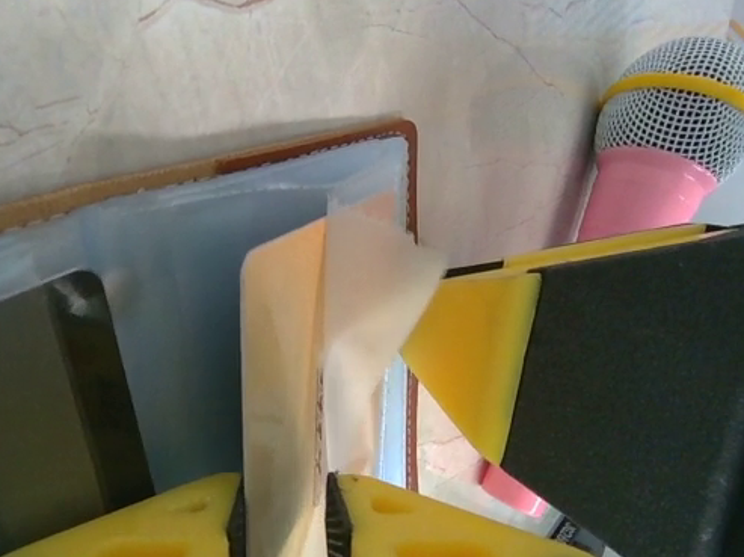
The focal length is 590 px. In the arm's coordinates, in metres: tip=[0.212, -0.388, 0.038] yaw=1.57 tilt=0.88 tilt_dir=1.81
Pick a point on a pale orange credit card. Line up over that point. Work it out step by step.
Pale orange credit card: at (287, 355)
Where the gripper would land: (271, 495)
Offset right in the picture ≈ 0.006 m
Offset up in the picture ≈ 0.022 m
Picture right, in the arm's axes = (cos(yaw), sin(yaw)) = (cos(1.57), sin(1.57)) = (0.001, 1.000)
Picture up, in the arm's axes = (-sin(yaw), cos(yaw)) = (-1.000, 0.001)
Move = offset right × picture right + offset up × picture up = 0.006 × (0.001, 1.000) + 0.022 × (-1.000, 0.001) = (-0.022, 0.006) m
New position = tip + move = (0.212, -0.388) + (-0.022, 0.006) = (0.190, -0.382) m
Distance to move = √((-0.022)² + 0.006²) = 0.023 m
Lined up before the move (within 0.02 m)? 0.023 ≥ 0.02, so no
